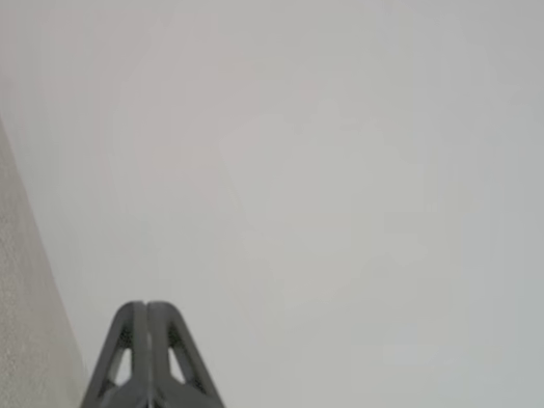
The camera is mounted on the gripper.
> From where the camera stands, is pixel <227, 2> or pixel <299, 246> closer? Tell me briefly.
It looks like pixel <227, 2> is nearer.
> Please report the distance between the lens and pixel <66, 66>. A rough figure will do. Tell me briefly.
Somewhere near 521 millimetres.
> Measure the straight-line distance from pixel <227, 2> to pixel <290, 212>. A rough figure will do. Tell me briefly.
It comes to 226 millimetres.
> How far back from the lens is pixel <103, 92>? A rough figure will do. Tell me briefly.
I'd say 530 millimetres.
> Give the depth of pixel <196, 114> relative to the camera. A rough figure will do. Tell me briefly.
I'd say 545 millimetres.
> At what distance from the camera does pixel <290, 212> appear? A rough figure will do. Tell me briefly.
The depth is 596 millimetres.
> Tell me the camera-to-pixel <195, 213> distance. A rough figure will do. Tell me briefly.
I'd say 584 millimetres.
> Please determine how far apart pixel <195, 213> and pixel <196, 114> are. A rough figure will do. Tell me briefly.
Roughly 110 millimetres in a straight line.
